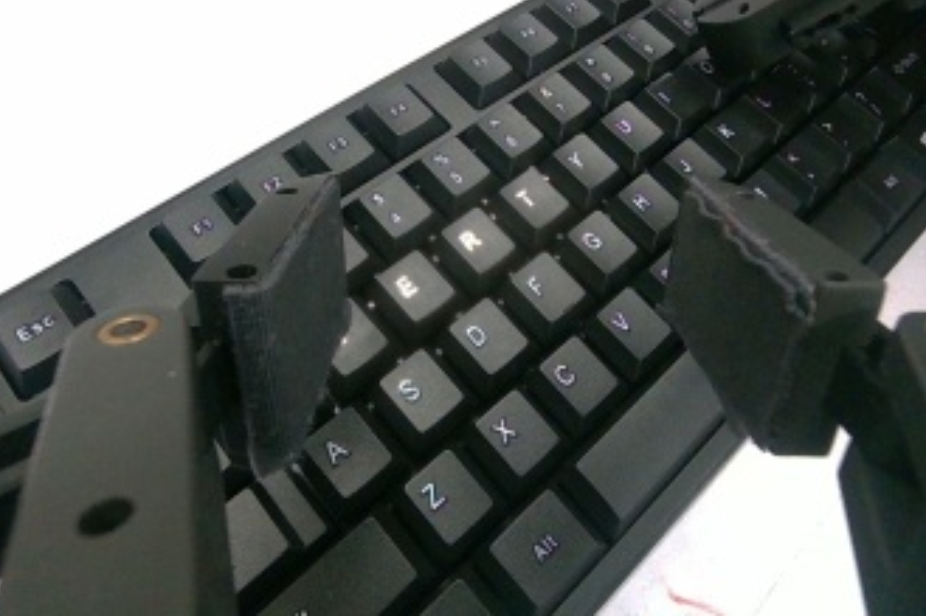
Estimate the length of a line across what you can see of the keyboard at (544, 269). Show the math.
Physical size ≈ 13.0 cm
Edges: (424, 57), (681, 510)
Apparent size = √((681 - 424)² + (510 - 57)²) = 521 px
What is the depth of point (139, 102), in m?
0.173
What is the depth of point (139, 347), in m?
0.072
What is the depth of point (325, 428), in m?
0.121
